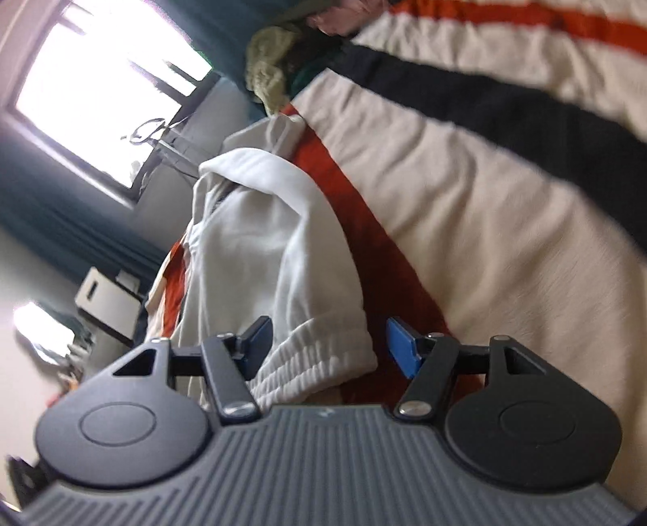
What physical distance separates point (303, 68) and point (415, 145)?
1086 millimetres

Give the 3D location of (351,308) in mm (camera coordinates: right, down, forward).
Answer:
(12, 31, 161)

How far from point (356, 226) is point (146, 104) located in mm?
1940

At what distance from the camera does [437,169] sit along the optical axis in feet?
0.791

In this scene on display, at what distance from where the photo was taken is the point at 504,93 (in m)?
0.228

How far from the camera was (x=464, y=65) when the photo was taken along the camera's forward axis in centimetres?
30.0

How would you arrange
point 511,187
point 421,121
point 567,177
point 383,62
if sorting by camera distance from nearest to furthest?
point 567,177, point 511,187, point 421,121, point 383,62

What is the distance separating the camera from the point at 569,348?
10.6 centimetres

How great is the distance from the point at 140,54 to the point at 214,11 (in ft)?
1.890

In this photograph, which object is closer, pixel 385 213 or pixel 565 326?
pixel 565 326

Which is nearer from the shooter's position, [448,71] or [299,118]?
[448,71]

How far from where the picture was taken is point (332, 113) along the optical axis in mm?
489

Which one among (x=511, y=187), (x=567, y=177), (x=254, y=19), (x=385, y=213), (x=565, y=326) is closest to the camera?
(x=565, y=326)

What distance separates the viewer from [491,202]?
0.614 ft

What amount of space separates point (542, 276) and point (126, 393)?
0.187m

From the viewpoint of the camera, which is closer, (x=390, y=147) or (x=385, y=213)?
(x=385, y=213)

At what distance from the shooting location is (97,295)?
1192mm

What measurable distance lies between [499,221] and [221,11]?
1.743m

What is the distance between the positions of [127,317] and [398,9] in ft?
5.601

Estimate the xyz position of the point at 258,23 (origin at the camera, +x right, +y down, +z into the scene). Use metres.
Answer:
(-0.386, -1.232, 1.255)

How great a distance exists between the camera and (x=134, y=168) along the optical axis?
1670 millimetres

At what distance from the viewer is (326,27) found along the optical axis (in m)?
1.044

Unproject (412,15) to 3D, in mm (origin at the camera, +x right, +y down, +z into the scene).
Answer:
(168, -481, 458)
